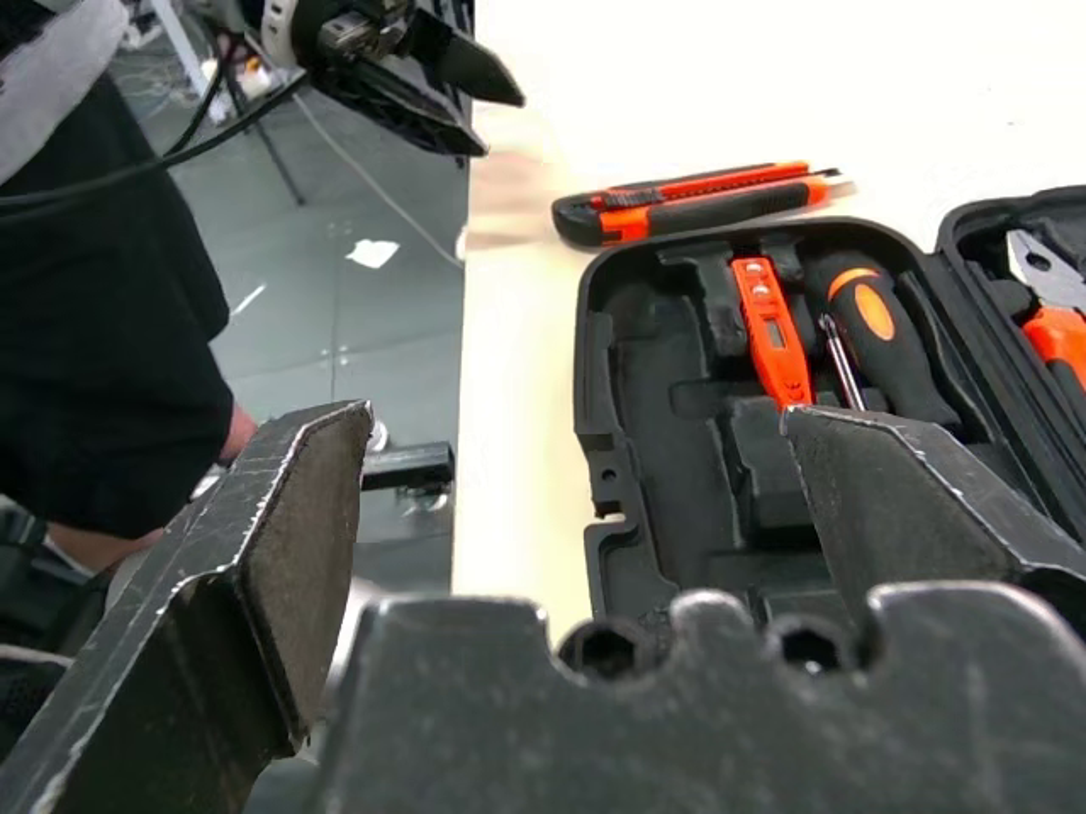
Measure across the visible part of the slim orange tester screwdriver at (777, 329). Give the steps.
Real size ~ 1.9 cm
Endpoints: (748, 338), (794, 325)
Apparent size = sqrt((794 - 748)**2 + (338 - 325)**2) = 48 px
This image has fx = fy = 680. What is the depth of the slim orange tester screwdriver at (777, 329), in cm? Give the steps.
Distance = focal length * real size / apparent size = 680 * 1.9 / 48 = 26.9 cm
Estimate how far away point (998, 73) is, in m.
0.398
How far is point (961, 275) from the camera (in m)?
0.257
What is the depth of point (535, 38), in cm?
51.1
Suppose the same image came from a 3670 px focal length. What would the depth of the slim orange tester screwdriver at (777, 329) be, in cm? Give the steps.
Distance = focal length * real size / apparent size = 3670 * 1.9 / 48 = 145.3 cm
